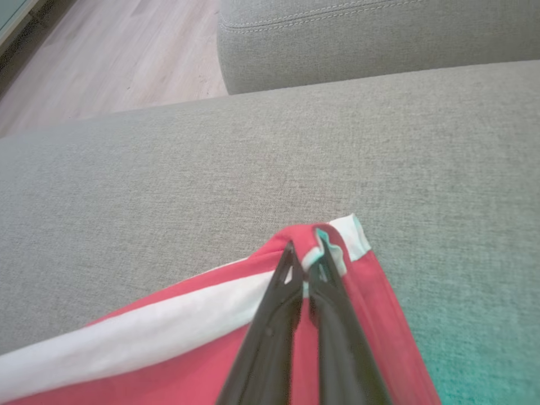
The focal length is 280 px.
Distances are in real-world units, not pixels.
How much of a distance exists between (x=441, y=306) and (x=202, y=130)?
184mm

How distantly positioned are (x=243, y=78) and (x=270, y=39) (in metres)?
0.068

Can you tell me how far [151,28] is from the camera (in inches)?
53.75

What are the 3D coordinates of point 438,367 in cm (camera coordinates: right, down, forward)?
(5.7, 5.6, 8.4)

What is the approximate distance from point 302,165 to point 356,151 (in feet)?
0.097

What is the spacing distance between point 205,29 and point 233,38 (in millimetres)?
907

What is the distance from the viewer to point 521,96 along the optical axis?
12.2 centimetres

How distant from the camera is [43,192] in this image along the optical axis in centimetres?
26.2

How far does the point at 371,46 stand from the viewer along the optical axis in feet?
1.014

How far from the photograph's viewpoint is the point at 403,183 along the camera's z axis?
0.123 m

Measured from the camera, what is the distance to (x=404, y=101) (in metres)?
0.149

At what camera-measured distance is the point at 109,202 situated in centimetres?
21.0

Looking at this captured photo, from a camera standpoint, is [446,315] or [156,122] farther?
[156,122]

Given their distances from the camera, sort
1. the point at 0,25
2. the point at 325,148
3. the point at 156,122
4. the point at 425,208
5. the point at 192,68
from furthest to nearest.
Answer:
1. the point at 0,25
2. the point at 192,68
3. the point at 156,122
4. the point at 325,148
5. the point at 425,208

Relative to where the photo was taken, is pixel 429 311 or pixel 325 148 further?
pixel 325 148

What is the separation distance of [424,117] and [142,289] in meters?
0.175

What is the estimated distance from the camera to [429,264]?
10.1 cm

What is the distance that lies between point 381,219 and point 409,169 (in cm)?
2.9

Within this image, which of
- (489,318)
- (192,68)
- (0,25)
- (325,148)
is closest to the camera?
(489,318)

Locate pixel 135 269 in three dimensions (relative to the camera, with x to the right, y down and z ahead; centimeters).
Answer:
(-7.6, 3.9, 16.4)

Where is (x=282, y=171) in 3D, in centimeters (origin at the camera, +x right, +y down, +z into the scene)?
(0.7, -1.7, 15.7)

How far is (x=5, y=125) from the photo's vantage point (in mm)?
1616

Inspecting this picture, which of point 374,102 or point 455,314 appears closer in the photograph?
point 455,314
